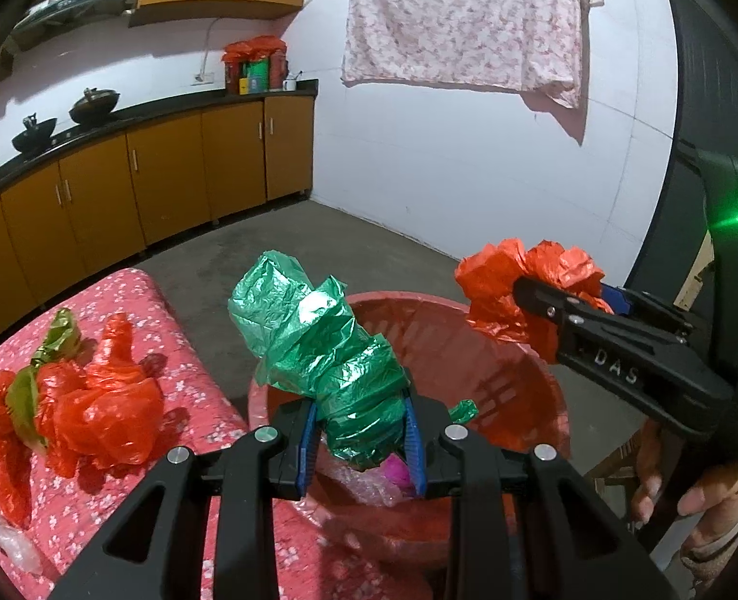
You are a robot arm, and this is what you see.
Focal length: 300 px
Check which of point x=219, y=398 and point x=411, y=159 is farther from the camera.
point x=411, y=159
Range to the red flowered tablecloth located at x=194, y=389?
approximately 21.3 centimeters
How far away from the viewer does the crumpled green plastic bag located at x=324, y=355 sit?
approximately 9.4 centimeters
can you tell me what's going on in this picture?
in a kitchen, a gripper holds a crumpled green plastic bag over a big reddish tub while another gripper on the right holds a red-orange bag, with more bags on a flowered cloth to the left.
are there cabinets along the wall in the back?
yes, there's a row of brown cabinets with a dark countertop.
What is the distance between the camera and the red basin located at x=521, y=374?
approximately 27.8 centimeters
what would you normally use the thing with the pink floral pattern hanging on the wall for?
it looks like a curtain, which is normally used to cover a window and block light.
